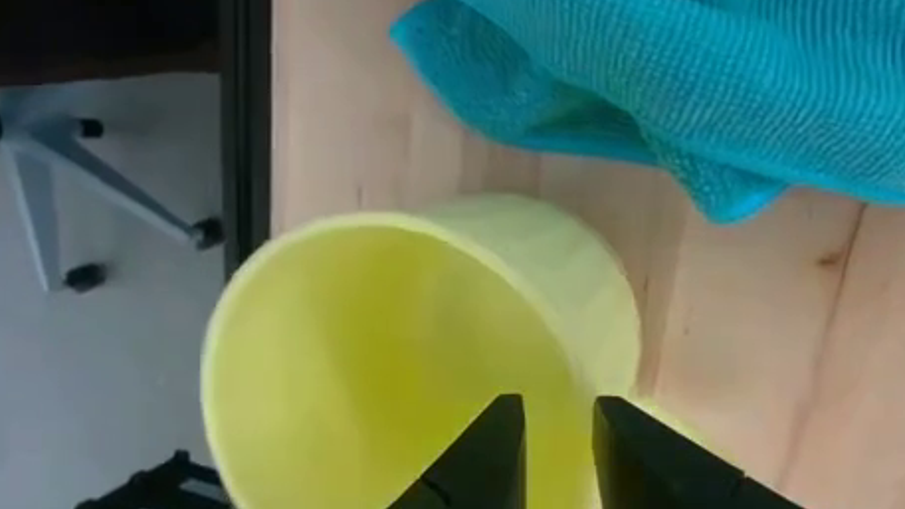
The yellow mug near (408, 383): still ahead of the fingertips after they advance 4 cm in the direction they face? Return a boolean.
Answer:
true
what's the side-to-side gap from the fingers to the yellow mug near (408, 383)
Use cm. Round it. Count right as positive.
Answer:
-4
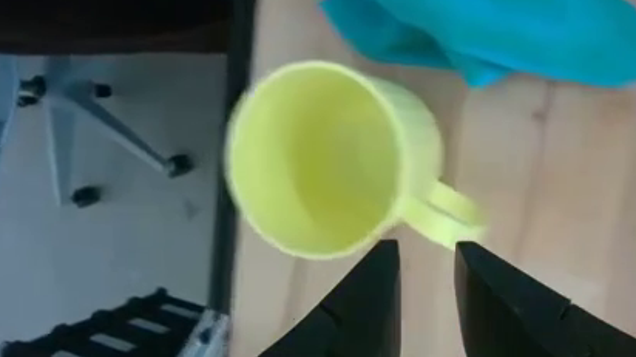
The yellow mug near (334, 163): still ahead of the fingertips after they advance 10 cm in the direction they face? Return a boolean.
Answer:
true
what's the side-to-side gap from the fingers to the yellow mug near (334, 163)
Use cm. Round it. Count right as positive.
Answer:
-4
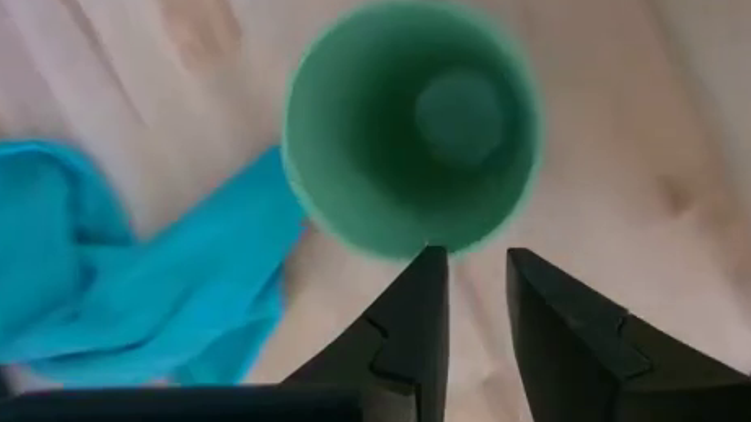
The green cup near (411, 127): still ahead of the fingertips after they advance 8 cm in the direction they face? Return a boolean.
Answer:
true
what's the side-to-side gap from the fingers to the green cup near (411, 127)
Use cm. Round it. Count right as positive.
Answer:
-3
